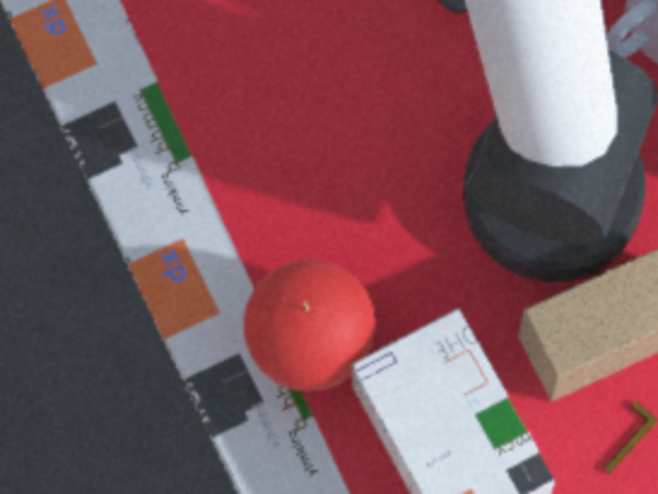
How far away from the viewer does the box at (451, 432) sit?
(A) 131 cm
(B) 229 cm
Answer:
(A) 131 cm
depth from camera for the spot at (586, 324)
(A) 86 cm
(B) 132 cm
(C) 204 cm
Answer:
(B) 132 cm
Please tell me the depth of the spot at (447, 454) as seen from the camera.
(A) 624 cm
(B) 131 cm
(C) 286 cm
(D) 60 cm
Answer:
(B) 131 cm
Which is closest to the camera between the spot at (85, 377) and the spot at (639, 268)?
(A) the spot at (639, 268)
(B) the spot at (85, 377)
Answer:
(A) the spot at (639, 268)
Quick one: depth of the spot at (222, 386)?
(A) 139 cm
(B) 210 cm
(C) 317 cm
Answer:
(A) 139 cm
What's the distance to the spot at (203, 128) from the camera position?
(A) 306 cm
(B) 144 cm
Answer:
(B) 144 cm
